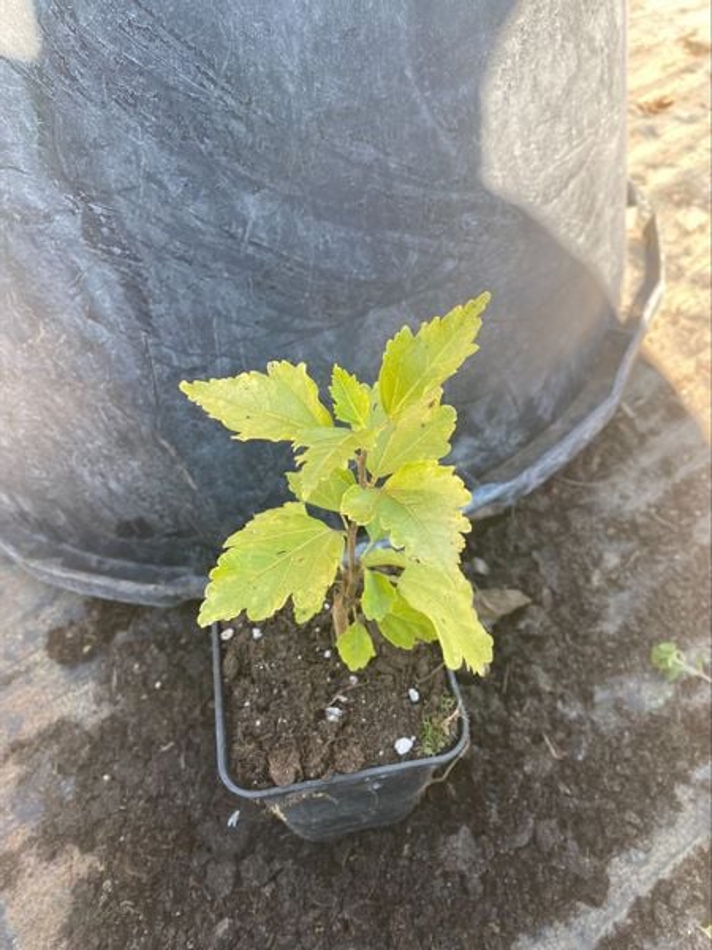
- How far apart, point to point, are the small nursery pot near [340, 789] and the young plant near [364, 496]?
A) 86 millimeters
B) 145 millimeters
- B)
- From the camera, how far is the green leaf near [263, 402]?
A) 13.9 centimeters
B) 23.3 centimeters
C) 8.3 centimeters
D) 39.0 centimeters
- D)
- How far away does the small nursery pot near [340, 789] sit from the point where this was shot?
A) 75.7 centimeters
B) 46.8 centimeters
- B)
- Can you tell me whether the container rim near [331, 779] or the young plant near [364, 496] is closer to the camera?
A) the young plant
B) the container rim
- A)
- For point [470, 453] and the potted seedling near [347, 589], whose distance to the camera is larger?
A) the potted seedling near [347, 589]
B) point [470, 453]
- B)
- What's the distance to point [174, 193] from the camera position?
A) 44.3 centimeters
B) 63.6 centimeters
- A)
